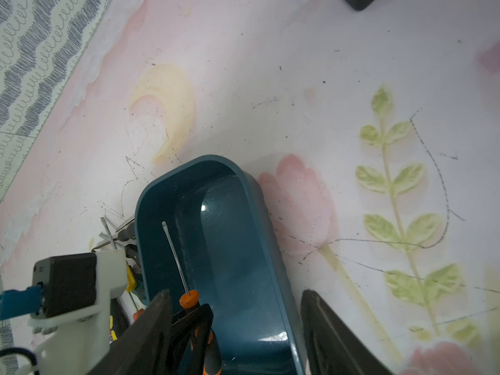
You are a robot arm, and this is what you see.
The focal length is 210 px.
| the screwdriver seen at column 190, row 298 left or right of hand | left |
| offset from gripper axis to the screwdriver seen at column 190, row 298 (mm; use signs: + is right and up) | -47, -110 |
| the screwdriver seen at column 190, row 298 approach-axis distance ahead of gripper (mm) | 84 |
